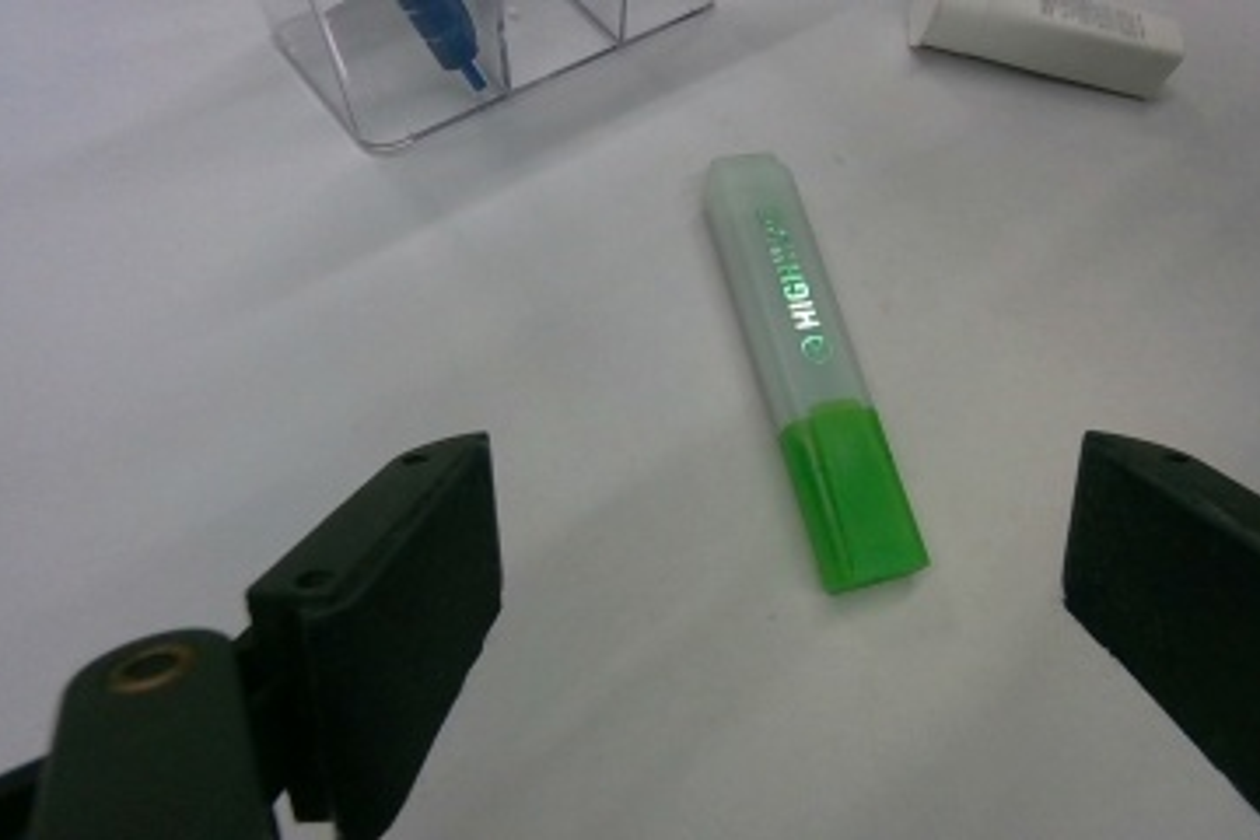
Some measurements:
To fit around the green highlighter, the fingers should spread 2.4 centimeters.
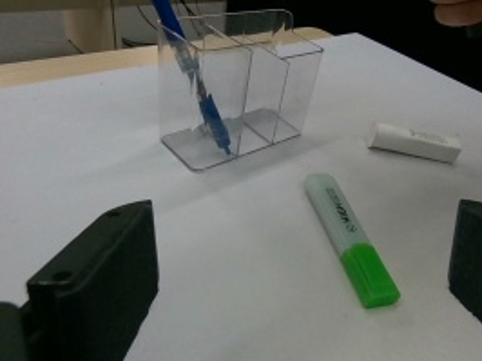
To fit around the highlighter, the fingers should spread 2.4 centimeters.
